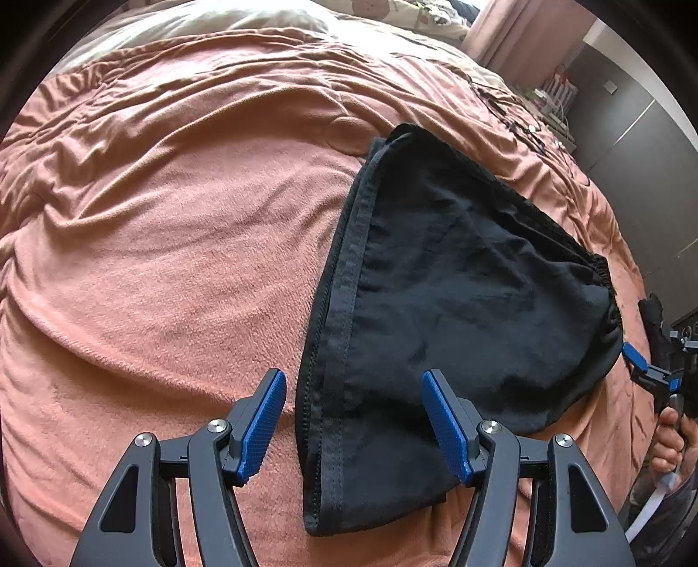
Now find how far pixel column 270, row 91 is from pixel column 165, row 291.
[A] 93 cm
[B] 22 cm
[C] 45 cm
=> [B]
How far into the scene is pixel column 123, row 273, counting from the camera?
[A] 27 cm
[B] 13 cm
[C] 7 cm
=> [B]
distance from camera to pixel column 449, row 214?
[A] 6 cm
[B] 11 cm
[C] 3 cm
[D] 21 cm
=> [D]
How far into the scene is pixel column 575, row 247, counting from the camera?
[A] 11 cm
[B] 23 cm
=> [B]
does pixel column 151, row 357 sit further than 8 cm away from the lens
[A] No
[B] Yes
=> [B]
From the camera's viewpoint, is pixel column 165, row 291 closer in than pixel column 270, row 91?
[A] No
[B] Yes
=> [B]
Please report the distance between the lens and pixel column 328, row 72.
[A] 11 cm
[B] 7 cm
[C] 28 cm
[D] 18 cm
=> [C]
